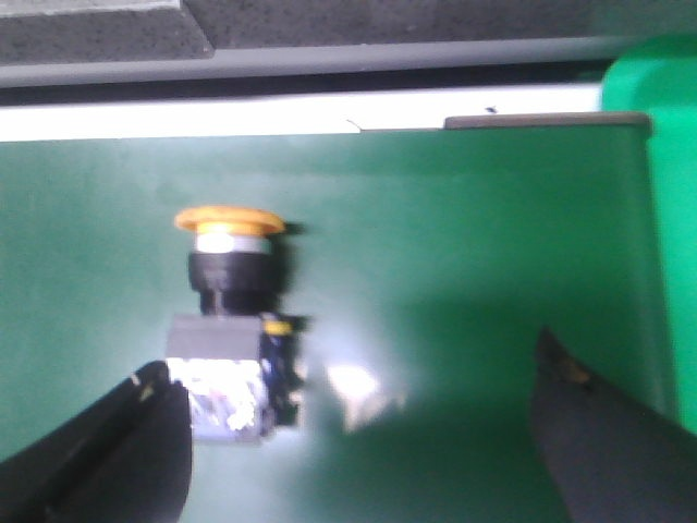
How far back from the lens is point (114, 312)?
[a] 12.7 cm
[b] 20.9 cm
b
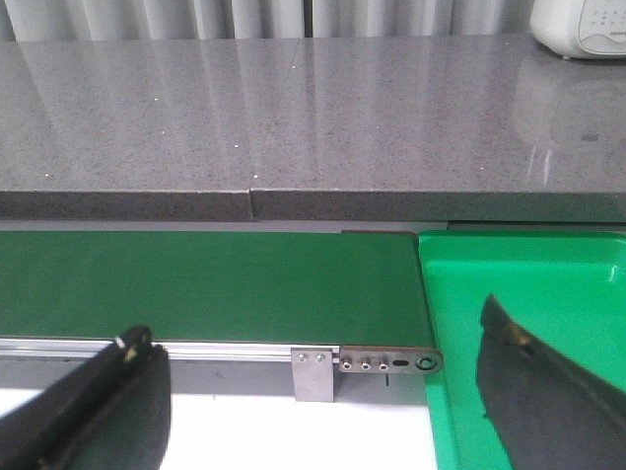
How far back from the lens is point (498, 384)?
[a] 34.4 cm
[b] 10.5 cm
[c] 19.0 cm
b
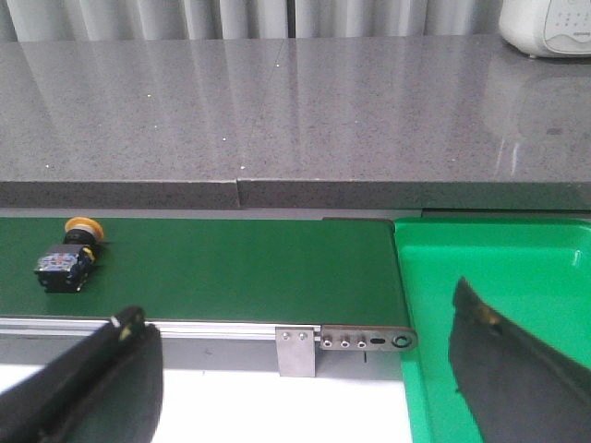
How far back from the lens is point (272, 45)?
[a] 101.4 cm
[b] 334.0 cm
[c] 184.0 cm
a
